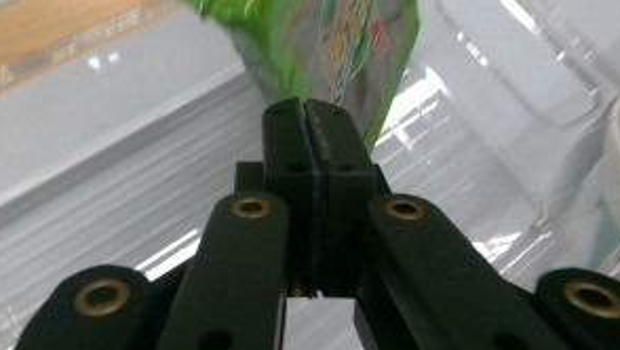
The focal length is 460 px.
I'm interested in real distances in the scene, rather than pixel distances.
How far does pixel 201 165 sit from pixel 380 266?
0.509 ft

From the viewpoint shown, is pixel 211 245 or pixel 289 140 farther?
pixel 289 140

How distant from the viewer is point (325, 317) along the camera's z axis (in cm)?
20.4

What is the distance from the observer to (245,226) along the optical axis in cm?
7.3

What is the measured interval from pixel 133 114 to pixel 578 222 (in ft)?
0.751

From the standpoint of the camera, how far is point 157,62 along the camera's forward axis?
228 millimetres

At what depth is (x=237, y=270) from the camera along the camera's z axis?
6.4 centimetres

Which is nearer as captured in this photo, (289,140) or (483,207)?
(289,140)

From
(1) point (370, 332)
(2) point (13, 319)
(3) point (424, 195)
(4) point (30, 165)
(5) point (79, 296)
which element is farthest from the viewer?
(3) point (424, 195)

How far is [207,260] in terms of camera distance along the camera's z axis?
2.58 inches

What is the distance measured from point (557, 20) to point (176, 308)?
12.07 inches

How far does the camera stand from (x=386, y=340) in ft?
0.256

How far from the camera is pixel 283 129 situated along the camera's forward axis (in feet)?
0.332

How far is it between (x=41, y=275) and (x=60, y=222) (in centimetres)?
2.3

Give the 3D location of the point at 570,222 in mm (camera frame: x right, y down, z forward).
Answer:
(130, 23, 243)

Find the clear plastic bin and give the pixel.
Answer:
(34, 203)

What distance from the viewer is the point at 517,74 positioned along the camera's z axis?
268 mm

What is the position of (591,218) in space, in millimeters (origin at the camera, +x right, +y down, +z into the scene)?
(141, 21, 245)
